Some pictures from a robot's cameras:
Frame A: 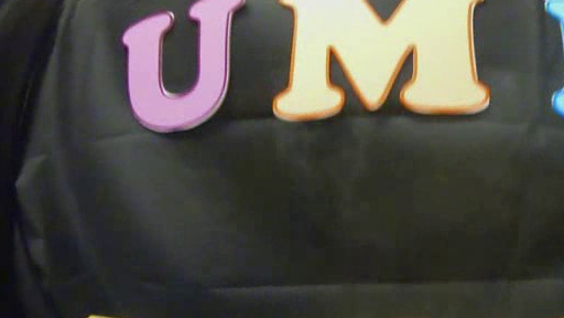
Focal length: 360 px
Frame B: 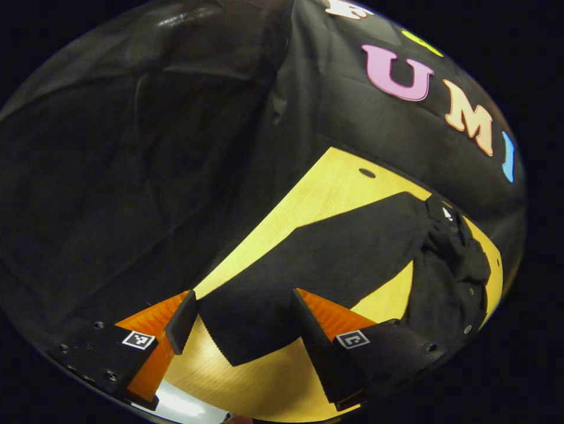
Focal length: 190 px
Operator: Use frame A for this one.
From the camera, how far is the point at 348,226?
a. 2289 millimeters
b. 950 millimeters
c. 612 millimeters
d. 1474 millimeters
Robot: c.
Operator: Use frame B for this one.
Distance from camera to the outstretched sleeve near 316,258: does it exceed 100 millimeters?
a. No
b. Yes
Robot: b.
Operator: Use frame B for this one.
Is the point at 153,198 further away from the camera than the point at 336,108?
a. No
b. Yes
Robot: a.
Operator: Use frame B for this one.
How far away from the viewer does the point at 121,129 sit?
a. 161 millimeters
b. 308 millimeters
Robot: a.
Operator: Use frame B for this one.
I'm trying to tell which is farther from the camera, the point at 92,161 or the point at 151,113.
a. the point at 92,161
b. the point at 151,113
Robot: b.
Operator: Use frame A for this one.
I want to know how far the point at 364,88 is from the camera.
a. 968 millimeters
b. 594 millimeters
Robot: b.
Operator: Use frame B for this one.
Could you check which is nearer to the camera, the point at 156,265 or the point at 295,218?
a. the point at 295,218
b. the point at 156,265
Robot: a.
